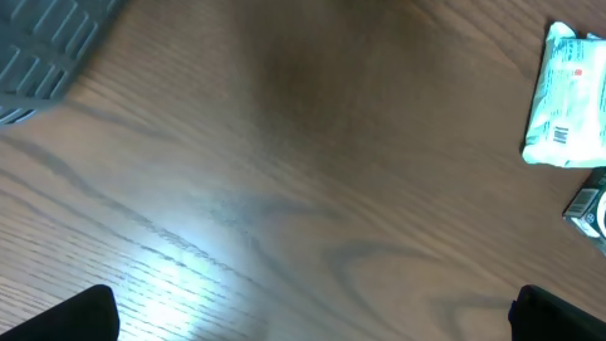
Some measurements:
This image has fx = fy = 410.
sensor-to-spot at pixel (555, 5) distance - 0.362 m.
sensor-to-spot at pixel (537, 298) distance - 0.084 m.
sensor-to-spot at pixel (382, 55) distance - 0.343 m.
sensor-to-spot at pixel (19, 34) distance - 0.196 m.
